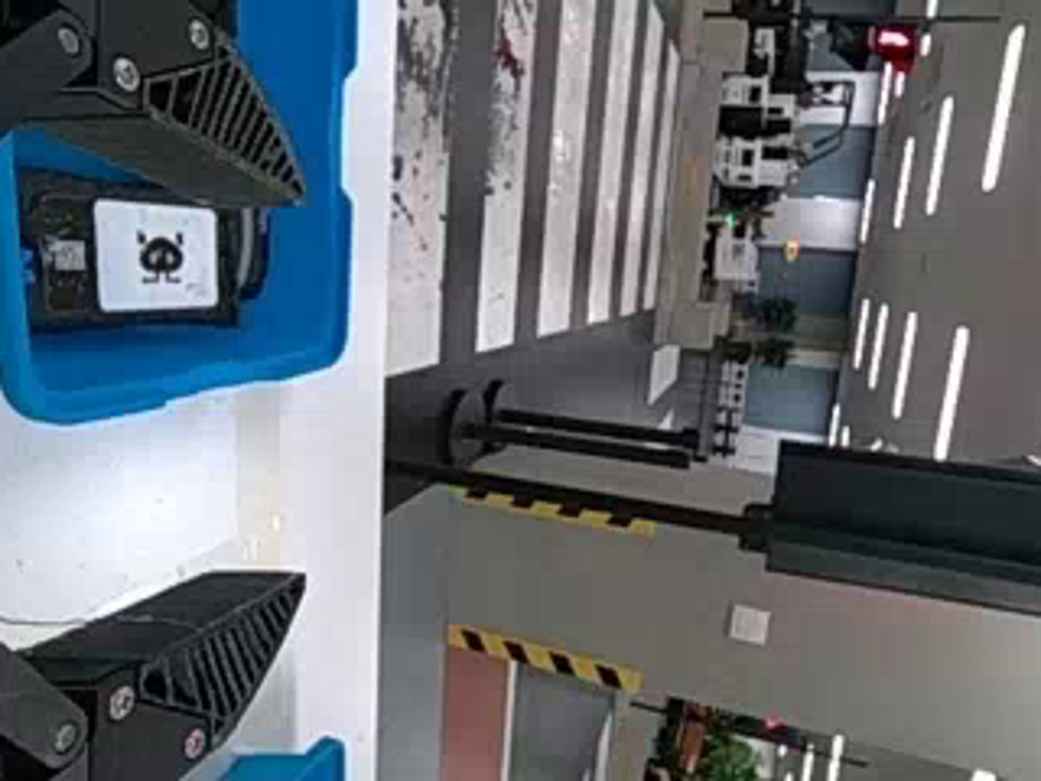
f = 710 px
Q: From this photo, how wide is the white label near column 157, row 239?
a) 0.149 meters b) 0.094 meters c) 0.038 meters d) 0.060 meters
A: d
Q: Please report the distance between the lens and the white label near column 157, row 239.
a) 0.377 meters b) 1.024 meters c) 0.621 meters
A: a
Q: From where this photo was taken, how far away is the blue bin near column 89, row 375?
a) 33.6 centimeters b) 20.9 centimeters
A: a
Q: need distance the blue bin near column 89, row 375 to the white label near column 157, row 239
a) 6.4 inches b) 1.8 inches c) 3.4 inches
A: c
